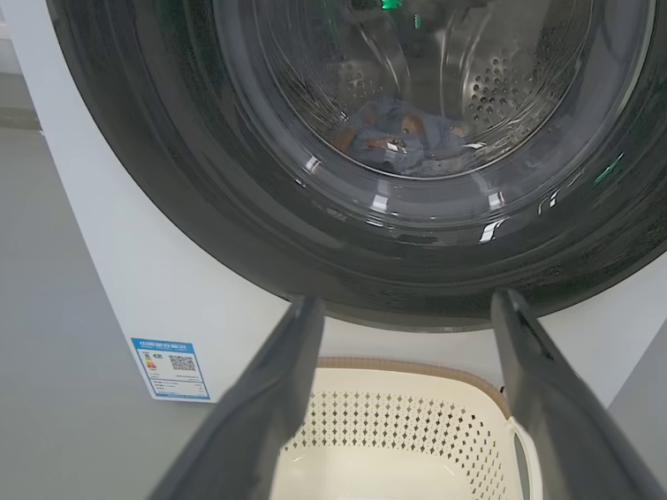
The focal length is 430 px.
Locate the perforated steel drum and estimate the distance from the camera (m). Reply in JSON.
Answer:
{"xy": [510, 71], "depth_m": 0.302}

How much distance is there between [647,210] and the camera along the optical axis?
11.88 inches

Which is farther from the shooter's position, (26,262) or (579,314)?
(26,262)

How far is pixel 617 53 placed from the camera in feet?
0.863

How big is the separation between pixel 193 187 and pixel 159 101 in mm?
68

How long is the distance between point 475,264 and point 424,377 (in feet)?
0.563

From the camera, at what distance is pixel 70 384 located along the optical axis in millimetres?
654

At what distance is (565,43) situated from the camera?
0.276 metres

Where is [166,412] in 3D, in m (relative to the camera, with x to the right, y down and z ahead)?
(-0.211, 0.209, 0.617)

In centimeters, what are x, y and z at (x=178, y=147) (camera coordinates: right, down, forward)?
(-11.4, -7.8, 34.7)

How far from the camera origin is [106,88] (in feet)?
1.035

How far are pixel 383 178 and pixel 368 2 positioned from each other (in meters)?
0.142

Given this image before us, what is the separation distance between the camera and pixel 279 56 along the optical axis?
33.5 centimetres

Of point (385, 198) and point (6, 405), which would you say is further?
point (6, 405)

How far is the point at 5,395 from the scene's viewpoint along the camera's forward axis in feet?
2.104

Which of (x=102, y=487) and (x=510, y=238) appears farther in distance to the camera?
(x=102, y=487)

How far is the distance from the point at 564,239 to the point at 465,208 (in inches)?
3.53

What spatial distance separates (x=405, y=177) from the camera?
1.238 ft

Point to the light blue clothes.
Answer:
(399, 142)
